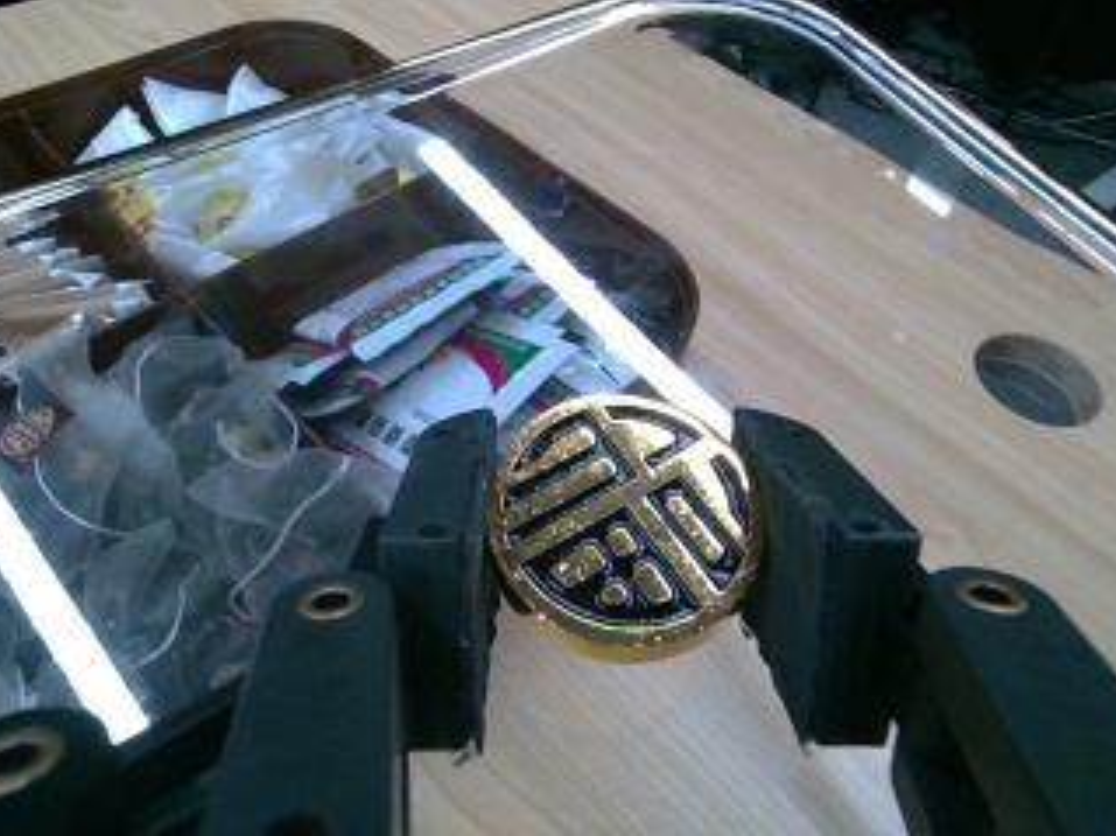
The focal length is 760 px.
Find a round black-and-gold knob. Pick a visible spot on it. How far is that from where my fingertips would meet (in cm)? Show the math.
Where the fingertips would meet: pixel (608, 460), depth ~ 11.2 cm
Round black-and-gold knob: pixel (624, 512), depth ~ 9.0 cm
Forward = object depth - fingertip depth = 9.0 - 11.2 = -2.2 cm
Right of the fingertips ~ 0.0 cm
Down from the fingertips ~ 0.5 cm
Straight-line distance = sqrt(forward**2 + right**2 + down**2) = sqrt((-2.2)**2 + 0.0**2 + 0.5**2) = 2.3 cm
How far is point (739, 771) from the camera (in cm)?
21.1
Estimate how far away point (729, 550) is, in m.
0.09
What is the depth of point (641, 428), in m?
0.10
